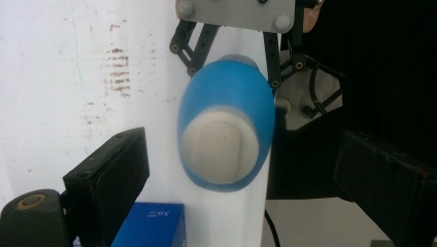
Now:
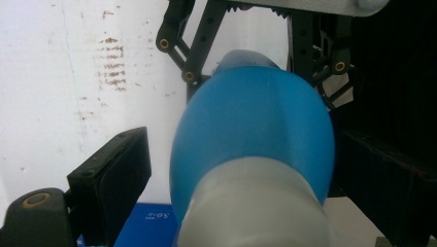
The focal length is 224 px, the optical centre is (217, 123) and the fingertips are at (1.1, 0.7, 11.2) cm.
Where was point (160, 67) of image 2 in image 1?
[162, 75]
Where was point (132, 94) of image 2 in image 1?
[136, 99]
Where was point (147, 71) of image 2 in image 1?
[150, 78]
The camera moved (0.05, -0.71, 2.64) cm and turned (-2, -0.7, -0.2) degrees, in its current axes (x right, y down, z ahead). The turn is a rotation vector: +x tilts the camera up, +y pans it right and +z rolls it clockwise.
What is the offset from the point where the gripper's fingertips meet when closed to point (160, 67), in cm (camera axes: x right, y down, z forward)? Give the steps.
Match in image 1: (162, 75)
Lens distortion: small
Without the rotation = (162, 75) rotated by (2, 0.7, 0.2) degrees = (165, 67)
Shift in x = 165 − 160 = 5 px, too small to triangulate
Depth by eye ≈ 31.4 cm
Right of the camera = (x − centre x) × depth ÷ focal length = (160 − 217) × 31.4 ÷ 224 = -8.0 cm
Down from the camera = (y − centre y) × depth ÷ focal length = (67 − 123) × 31.4 ÷ 224 = -7.8 cm
Offset = (right, down, depth) − fingertips = (-8.0, -7.8, 31.4) − (1.1, 0.7, 11.2) = (-9.1, -8.5, 20.2) cm
Would closing now pinch that exact spot? no
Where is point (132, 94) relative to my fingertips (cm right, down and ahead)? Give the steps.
Match in image 1: (136, 99)
Lens distortion: small
Without the rotation = (136, 99) rotated by (2, 0.7, 0.2) degrees = (139, 91)
Shift in x = 139 − 132 = 7 px, too small to triangulate
Depth by eye ≈ 32.5 cm
Right of the camera = (x − centre x) × depth ÷ focal length = (132 − 217) × 32.5 ÷ 224 = -12.3 cm
Down from the camera = (y − centre y) × depth ÷ focal length = (94 − 123) × 32.5 ÷ 224 = -4.2 cm
Offset = (right, down, depth) − fingertips = (-12.3, -4.2, 32.5) − (1.1, 0.7, 11.2) = (-13.4, -4.9, 21.3) cm
Would closing now pinch that exact spot? no
